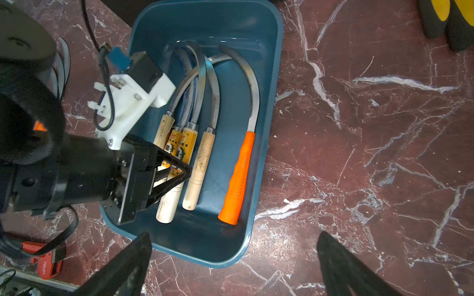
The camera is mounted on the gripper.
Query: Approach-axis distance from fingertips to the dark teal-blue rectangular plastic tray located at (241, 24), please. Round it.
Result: About 0.27 metres
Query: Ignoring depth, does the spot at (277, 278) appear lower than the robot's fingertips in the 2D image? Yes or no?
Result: Yes
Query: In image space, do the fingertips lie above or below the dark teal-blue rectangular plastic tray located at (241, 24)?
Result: Below
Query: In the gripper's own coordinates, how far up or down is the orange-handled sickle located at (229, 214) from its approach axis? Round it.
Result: 0.13 metres down
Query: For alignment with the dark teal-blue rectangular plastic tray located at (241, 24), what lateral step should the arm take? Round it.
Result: 0.01 metres right
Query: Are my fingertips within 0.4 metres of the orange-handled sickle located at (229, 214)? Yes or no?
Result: Yes
